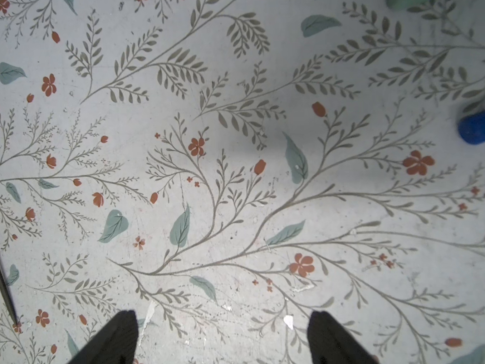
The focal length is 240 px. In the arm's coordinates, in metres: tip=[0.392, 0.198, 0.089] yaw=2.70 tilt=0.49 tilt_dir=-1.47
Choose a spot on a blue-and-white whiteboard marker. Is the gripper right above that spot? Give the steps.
Blue-and-white whiteboard marker: pixel (484, 127)
Spot straight below the gripper: (256, 255)
Offset right in the picture ~ 0.121 m
Offset up in the picture ~ 0.079 m
Picture right, in the arm's axes = (cos(yaw), sin(yaw)) = (cos(2.70), sin(2.70)) = (-0.904, 0.427)
Picture up, in the arm's axes = (-sin(yaw), cos(yaw)) = (-0.427, -0.904)
Move = offset right * picture right + offset up * picture up = 0.121 * (-0.904, 0.427) + 0.079 * (-0.427, -0.904) = (-0.143, -0.020) m
Target = tip + move = (0.392, 0.198) + (-0.143, -0.020) = (0.249, 0.178) m
Length of the move = sqrt((-0.143)**2 + (-0.020)**2) = 0.144 m
Lined up (within 0.02 m)? 0.144 >= 0.02, so no
